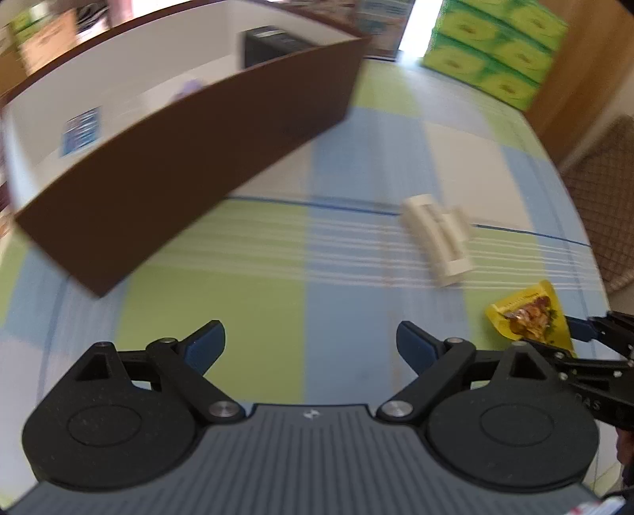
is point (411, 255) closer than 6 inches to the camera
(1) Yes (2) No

2

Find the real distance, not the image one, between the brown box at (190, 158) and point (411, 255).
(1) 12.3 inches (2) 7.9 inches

2

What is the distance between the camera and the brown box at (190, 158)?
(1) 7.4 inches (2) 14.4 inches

1

